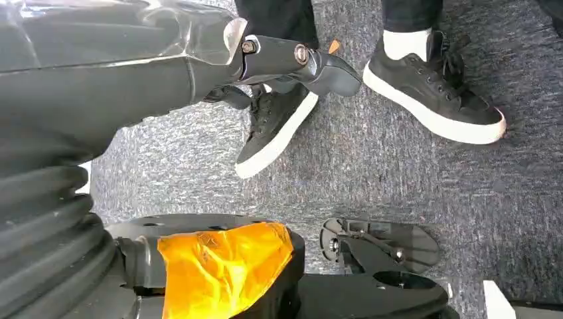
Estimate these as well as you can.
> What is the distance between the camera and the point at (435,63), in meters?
About 0.592m.
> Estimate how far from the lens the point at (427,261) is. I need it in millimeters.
Estimated at 592mm.
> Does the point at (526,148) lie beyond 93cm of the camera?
No.
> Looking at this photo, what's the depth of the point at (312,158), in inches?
The camera is 29.6in from the point at (312,158).
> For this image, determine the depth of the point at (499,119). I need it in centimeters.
I'd say 55.2cm.
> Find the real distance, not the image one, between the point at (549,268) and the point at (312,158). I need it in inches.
roughly 20.2in
